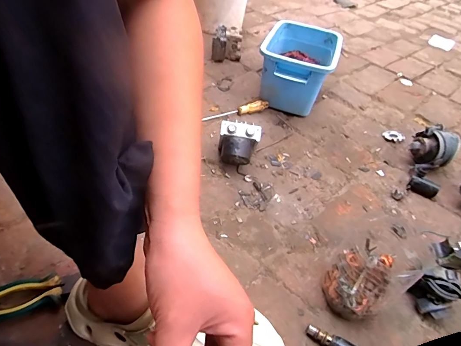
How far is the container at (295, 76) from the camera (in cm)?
94.0
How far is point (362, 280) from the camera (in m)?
0.46
